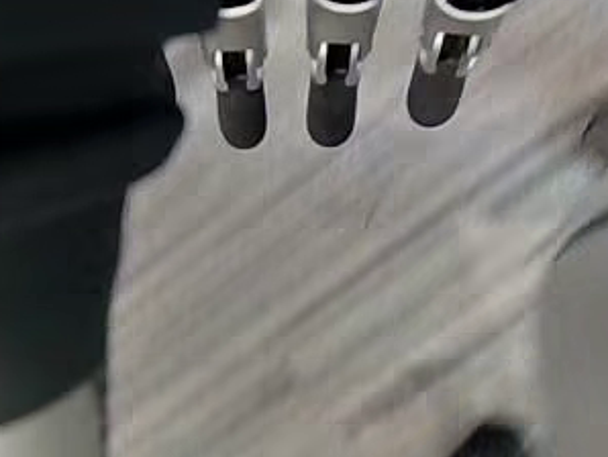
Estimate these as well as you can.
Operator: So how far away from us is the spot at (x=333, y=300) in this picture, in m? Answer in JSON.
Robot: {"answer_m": 0.570}
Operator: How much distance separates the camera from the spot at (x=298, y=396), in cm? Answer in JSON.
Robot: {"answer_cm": 58.9}
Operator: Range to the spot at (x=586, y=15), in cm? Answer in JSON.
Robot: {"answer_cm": 51.8}
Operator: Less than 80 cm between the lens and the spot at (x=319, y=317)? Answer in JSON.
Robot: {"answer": true}
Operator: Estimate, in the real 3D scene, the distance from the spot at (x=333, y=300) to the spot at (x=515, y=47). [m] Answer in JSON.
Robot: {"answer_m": 0.264}
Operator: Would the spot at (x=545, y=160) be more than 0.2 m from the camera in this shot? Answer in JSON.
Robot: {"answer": true}
